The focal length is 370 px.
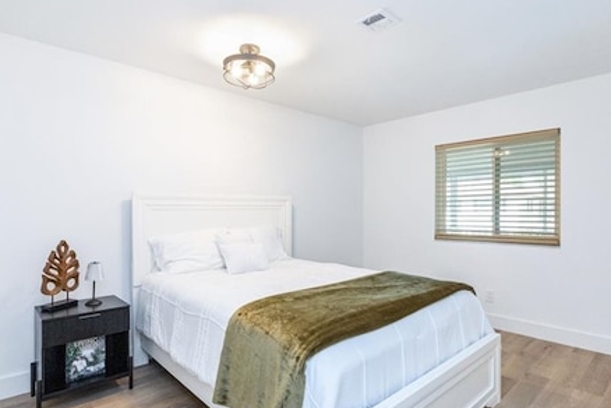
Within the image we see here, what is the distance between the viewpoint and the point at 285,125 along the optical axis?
4.16 m

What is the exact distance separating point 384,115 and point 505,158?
55.8 inches

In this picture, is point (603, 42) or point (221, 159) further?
point (221, 159)

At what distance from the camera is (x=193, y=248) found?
2.99m

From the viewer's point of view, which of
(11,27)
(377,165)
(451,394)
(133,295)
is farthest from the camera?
(377,165)

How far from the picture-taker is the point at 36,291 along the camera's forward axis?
8.14 feet

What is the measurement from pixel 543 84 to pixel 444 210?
4.94 feet

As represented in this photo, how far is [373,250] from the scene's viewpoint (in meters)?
4.92

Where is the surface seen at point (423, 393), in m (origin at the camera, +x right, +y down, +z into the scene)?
(0.54, 0.87, 1.65)

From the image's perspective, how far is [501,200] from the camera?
3.84m

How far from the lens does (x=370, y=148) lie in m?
5.02

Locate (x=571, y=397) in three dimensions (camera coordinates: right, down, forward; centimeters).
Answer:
(175, 128, 240)

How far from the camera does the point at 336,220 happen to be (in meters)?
4.70

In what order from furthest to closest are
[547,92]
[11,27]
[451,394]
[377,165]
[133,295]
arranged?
[377,165] → [547,92] → [133,295] → [11,27] → [451,394]

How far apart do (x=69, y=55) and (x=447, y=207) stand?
381cm

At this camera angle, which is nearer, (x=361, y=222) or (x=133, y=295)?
(x=133, y=295)

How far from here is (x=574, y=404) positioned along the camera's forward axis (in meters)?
2.30

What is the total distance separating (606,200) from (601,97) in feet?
2.84

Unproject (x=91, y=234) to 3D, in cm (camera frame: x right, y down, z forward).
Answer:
(-161, 23, 274)

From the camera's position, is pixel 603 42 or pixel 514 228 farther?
pixel 514 228

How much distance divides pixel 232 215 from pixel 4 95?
187cm

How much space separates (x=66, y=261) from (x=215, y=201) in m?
1.31

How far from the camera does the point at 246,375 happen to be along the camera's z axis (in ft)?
5.45
